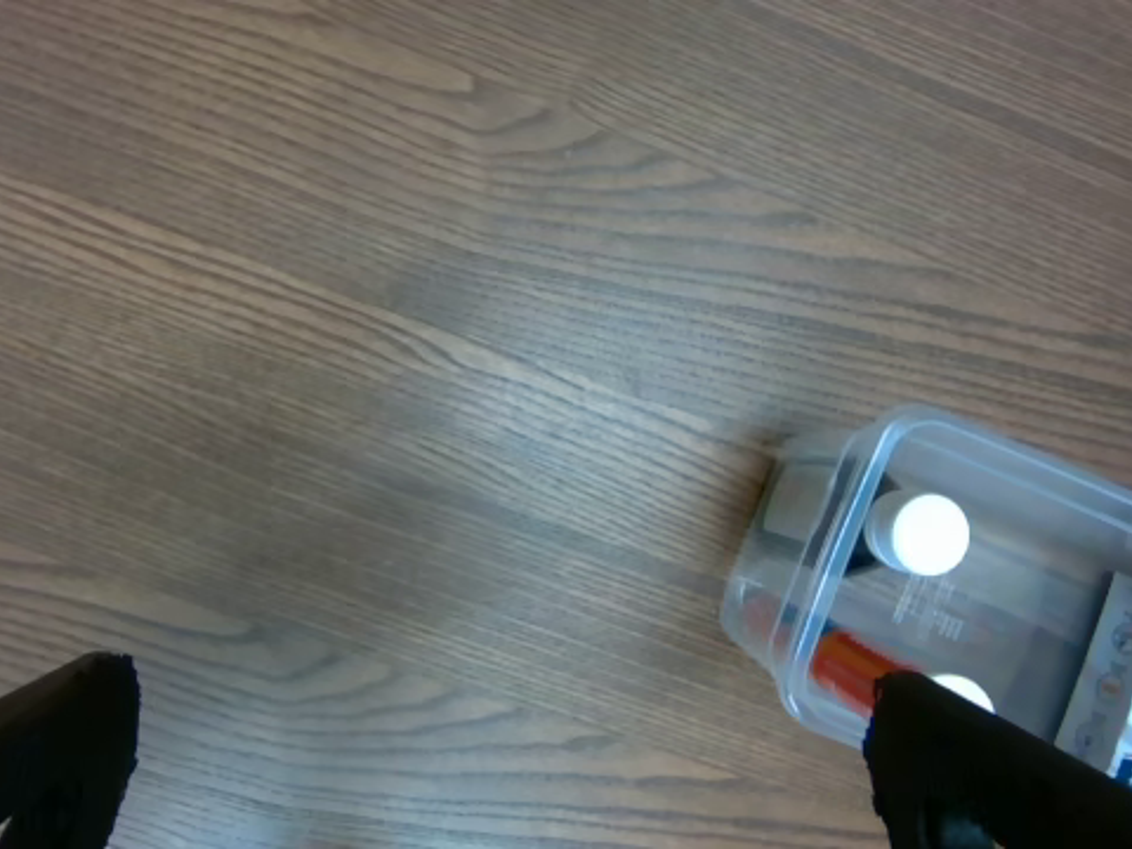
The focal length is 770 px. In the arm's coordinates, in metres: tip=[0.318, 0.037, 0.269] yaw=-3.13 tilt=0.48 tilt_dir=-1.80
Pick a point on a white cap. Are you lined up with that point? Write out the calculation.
White cap: at (913, 522)
Spot straight below the gripper: (428, 502)
Error right in the image ~ 0.169 m
Error up in the image ~ 0.003 m
Image right, in the arm's axes = (cos(yaw), sin(yaw)) = (cos(-3.13), sin(-3.13)) = (-1.000, -0.012)
Image up, in the arm's axes = (-sin(yaw), cos(yaw)) = (0.012, -1.000)
Move = error right * image right + error up * image up = 0.169 * (-1.000, -0.012) + 0.003 * (0.012, -1.000) = (-0.169, -0.005) m
Target = tip + move = (0.318, 0.037) + (-0.169, -0.005) = (0.149, 0.032) m
Length of the move = sqrt((-0.169)**2 + (-0.005)**2) = 0.169 m
Lined up (within 0.02 m)? 0.169 >= 0.02, so no
